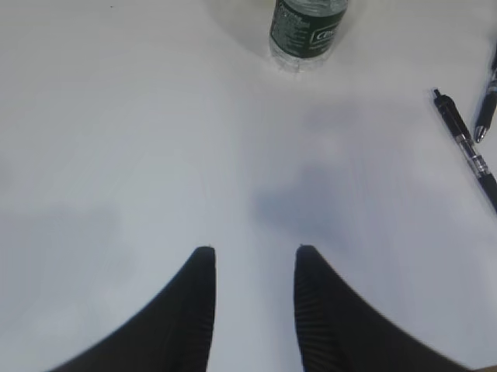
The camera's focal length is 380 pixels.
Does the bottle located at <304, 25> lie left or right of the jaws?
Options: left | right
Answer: right
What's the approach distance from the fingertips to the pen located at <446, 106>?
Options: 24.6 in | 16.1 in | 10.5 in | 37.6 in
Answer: 10.5 in
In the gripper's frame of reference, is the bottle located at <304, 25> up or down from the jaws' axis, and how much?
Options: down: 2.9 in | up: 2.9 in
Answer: up: 2.9 in
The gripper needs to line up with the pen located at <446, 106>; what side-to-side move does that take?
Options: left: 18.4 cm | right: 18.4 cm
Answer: right: 18.4 cm
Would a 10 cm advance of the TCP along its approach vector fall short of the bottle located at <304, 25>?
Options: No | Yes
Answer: Yes
